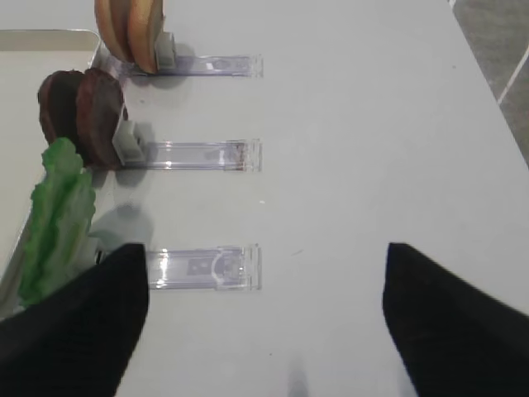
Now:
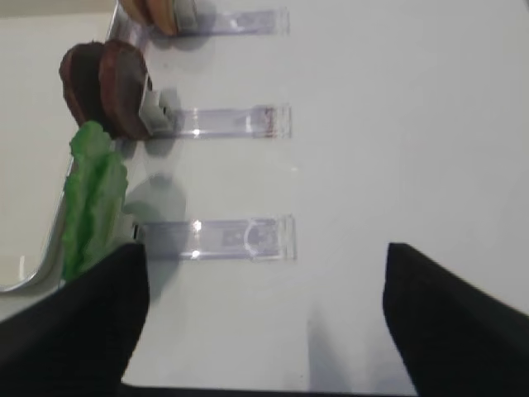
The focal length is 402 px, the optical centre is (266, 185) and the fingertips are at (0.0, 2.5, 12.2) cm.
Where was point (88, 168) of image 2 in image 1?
[58, 181]
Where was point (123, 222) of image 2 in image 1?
[87, 246]
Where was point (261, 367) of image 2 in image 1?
out of view
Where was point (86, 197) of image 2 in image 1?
[53, 209]
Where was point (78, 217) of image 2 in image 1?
[43, 227]
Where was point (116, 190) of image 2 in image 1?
[82, 211]
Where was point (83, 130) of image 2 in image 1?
[56, 144]
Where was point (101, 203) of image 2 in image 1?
[67, 218]
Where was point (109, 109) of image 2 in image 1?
[83, 132]
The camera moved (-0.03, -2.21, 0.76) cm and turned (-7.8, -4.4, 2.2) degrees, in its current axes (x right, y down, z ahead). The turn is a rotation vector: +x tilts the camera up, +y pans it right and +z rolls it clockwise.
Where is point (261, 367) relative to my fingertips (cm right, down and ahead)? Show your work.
Same point in image 1: out of view, so can't triangulate
Depth by eye ≈ 29.9 cm
Right of the camera = (x - centre x) · depth / focal length = (261 - 266) · 29.9 / 402 = -0.4 cm
Down from the camera = (y - centre y) · depth / focal length = (367 - 185) · 29.9 / 402 = 13.5 cm
Offset = (right, down, depth) - fingertips = (-0.4, 13.5, 29.9) - (0.0, 2.5, 12.2) = (-0.4, 11.0, 17.7) cm
Between the fingers? no
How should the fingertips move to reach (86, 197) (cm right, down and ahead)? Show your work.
Same point in image 1: (53, 209)
Lens distortion: small
Corrected for the turn = (53, 209) rotated by (7.8, 4.4, -2.2) degrees = (91, 162)
Disparity in y = 162 - 197 = -35 px
Pixels from centre = 162 - 185 = -23 px
Depth = (focal length · move down - pixels from centre · move ahead) / disparity = (402 · (-2.21) - (-23) · 0.76) / (-35) = (-888.42 - (-17.48)) / (-35) = -870.94 / (-35) = 24.9 cm
Right of the camera = (x - centre x) · depth / focal length = (86 - 266) · 24.9 / 402 = -11.1 cm
Down from the camera = (y - centre y) · depth / focal length = (197 - 185) · 24.9 / 402 = 0.7 cm
Offset = (right, down, depth) - fingertips = (-11.1, 0.7, 24.9) - (0.0, 2.5, 12.2) = (-11.1, -1.8, 12.7) cm
Between the fingers? no
